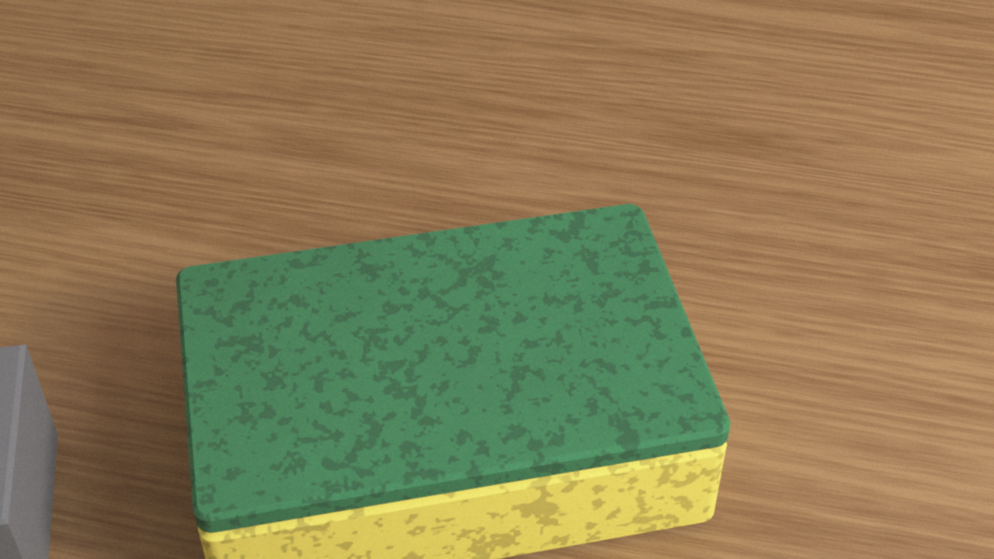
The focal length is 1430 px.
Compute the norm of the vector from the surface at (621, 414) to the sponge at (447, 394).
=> about 3.7 cm
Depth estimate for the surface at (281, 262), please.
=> about 32.8 cm
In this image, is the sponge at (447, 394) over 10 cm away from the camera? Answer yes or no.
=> yes
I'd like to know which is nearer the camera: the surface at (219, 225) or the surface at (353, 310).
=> the surface at (353, 310)
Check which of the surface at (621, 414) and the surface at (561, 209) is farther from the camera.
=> the surface at (561, 209)
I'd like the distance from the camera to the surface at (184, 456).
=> about 33.1 cm
